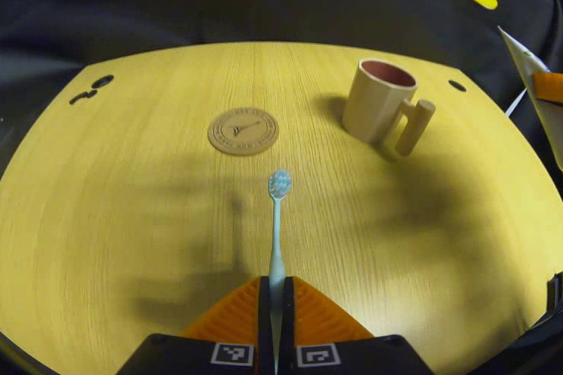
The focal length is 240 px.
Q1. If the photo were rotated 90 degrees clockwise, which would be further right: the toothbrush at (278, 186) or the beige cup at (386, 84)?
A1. the beige cup

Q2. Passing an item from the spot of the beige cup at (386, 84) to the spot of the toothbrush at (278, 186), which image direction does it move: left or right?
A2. left

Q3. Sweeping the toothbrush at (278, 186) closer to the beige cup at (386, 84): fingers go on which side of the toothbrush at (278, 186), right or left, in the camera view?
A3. left

